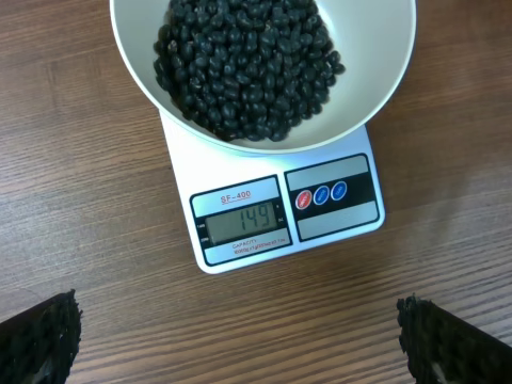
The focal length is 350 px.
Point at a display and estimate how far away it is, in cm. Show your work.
Location: (249, 220)
Endpoints: (208, 232), (274, 214)
Apparent span = sqrt((274 - 208)**2 + (232 - 214)**2) = 68 px
Actual span ~ 5.1 cm
Depth = focal length * actual span / apparent span = 350 * 5.1 / 68 = 26.2 cm
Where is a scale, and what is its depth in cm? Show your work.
Location: (274, 204)
Endpoints: (181, 196), (370, 150)
Apparent span = sqrt((370 - 181)**2 + (196 - 150)**2) = 195 px
Actual span ~ 15.0 cm
Depth = focal length * actual span / apparent span = 350 * 15.0 / 195 = 26.9 cm
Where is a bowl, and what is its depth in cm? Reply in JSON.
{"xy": [371, 25], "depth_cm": 22.6}
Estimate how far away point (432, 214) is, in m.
0.29
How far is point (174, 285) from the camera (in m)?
0.27
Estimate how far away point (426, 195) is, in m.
0.30
